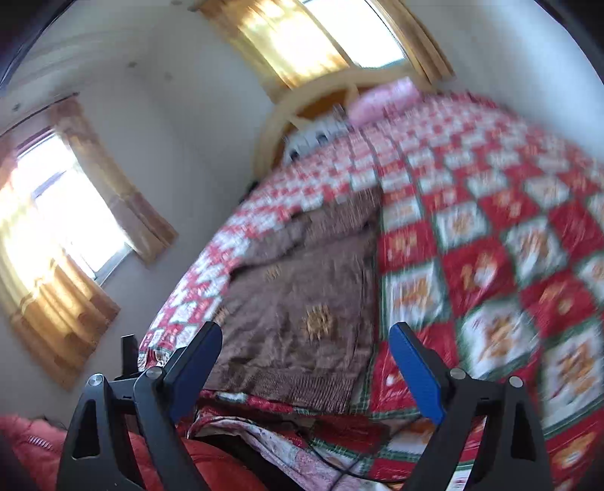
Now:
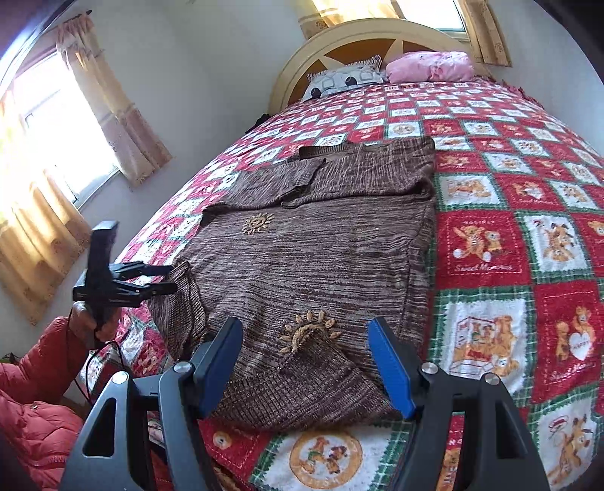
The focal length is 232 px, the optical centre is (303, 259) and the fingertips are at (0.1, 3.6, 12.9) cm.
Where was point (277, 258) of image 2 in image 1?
[290, 288]
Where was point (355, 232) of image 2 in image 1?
[333, 262]
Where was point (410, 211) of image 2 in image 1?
[362, 242]
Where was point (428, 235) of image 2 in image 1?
[372, 252]
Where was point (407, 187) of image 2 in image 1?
[361, 227]
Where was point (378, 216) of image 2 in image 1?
[346, 250]
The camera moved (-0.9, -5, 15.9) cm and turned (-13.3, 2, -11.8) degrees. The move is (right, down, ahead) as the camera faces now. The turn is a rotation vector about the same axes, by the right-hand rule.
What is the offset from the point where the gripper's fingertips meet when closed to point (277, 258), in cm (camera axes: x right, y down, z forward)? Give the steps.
In image 1: (290, 288)
Lens distortion: small
With the camera's turn undone = (290, 288) rotated by (13.3, -2, 11.8) degrees = (282, 230)
Disparity in y = 230 - 258 = -28 px
Pixels from centre = 230 - 259 = -29 px
Depth = (focal length × move down - pixels from centre × move ahead) / disparity = (232 × (-5) - (-29) × 15.9) / (-28) = (-1160 - (-461.1)) / (-28) = -698.9 / (-28) = 25.0 cm
Right of the camera = (x - centre x) × depth / focal length = (277 - 303) × 25.0 / 232 = -2.8 cm
Down from the camera = (y - centre y) × depth / focal length = (258 - 259) × 25.0 / 232 = -0.1 cm
Offset = (right, down, depth) - fingertips = (-2.8, -0.1, 25.0) - (0.1, 3.6, 12.9) = (-2.9, -3.7, 12.1) cm
Between the fingers? no
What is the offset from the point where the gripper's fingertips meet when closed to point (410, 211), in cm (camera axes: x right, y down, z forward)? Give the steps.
In image 1: (362, 242)
Lens distortion: too large to triangulate
Depth by eye ≈ 21.7 cm
Right of the camera ≈ 10.9 cm
Down from the camera ≈ -5.0 cm
Offset = (right, down, depth) - fingertips = (10.9, -5.0, 21.7) - (0.1, 3.6, 12.9) = (10.8, -8.6, 8.8) cm
Between the fingers? no
